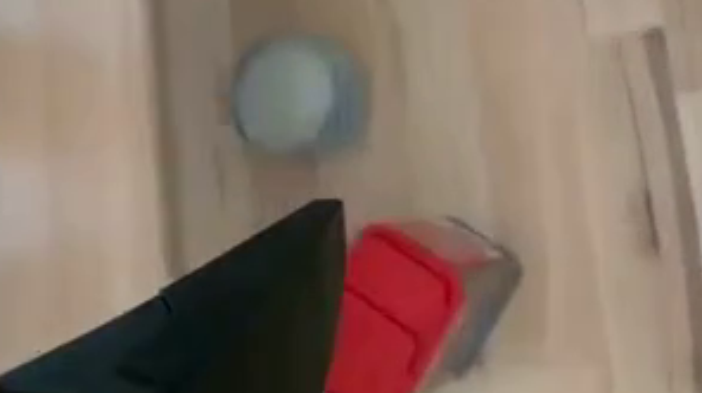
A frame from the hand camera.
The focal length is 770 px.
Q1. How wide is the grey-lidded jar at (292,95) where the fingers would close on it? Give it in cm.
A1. 6.5

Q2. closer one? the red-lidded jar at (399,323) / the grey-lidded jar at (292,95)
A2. red-lidded jar

